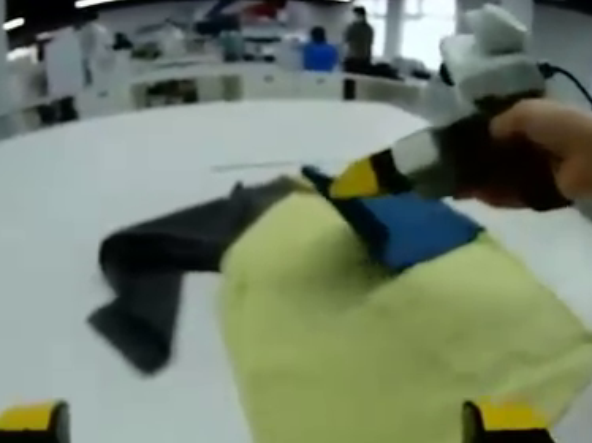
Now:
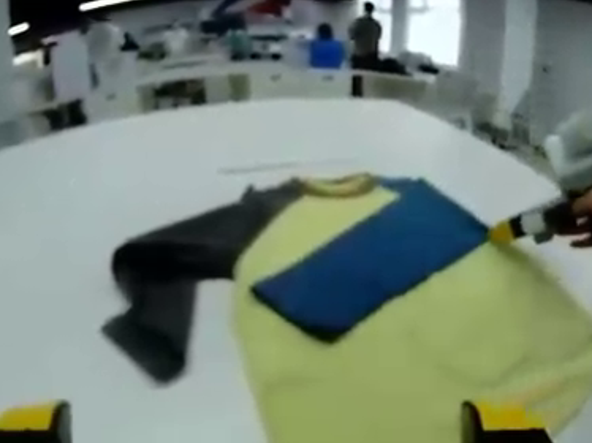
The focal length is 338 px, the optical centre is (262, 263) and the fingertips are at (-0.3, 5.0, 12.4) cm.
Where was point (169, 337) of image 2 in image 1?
[155, 328]
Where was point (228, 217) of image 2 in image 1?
[217, 212]
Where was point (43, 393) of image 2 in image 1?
[36, 388]
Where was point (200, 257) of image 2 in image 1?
[188, 250]
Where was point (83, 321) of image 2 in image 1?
[70, 313]
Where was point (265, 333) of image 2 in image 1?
[251, 325]
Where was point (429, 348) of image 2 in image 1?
[417, 343]
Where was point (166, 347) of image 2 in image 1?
[152, 337]
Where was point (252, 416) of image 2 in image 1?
[237, 408]
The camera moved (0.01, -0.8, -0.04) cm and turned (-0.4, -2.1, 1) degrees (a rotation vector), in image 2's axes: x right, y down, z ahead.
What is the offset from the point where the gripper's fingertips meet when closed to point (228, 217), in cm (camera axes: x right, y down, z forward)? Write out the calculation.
In image 1: (217, 212)
Lens distortion: small
Without the rotation = (217, 212) rotated by (0.4, 2.1, -1) degrees = (229, 210)
Parallax in y = 210 − 217 = -7 px, too small to triangulate
Estimated depth ≈ 37.0 cm
Right of the camera = (x − centre x) × depth / focal length = (228 − 262) × 37.0 / 338 = -3.7 cm
Down from the camera = (y − centre y) × depth / focal length = (217 − 263) × 37.0 / 338 = -5.0 cm
Offset = (right, down, depth) − fingertips = (-3.7, -5.0, 37.0) − (-0.3, 5.0, 12.4) = (-3.4, -10.0, 24.6) cm
Between the fingers? no
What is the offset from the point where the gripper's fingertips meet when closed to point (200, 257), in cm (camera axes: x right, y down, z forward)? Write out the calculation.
In image 1: (188, 250)
Lens distortion: small
Without the rotation = (188, 250) rotated by (0.4, 2.1, -1) degrees = (201, 249)
Parallax in y = 249 − 257 = -8 px, too small to triangulate
Estimated depth ≈ 31.9 cm
Right of the camera ≈ -6.0 cm
Down from the camera ≈ -0.6 cm
Offset = (right, down, depth) − fingertips = (-6.0, -0.6, 31.9) − (-0.3, 5.0, 12.4) = (-5.7, -5.6, 19.5) cm
Between the fingers? no
